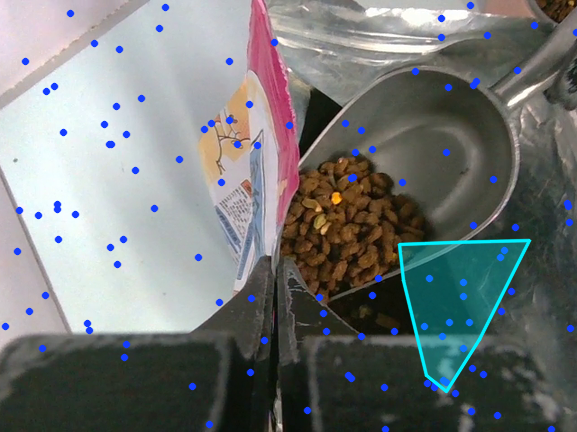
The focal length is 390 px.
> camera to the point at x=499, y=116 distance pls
~0.147 m
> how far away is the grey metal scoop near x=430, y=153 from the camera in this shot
~0.182 m
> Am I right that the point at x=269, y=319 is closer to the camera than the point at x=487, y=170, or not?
Yes
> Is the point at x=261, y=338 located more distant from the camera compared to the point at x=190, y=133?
No
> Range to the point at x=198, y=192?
~0.466 m
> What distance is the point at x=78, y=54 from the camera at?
~0.510 m
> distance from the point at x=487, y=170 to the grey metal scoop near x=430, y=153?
~0.027 m
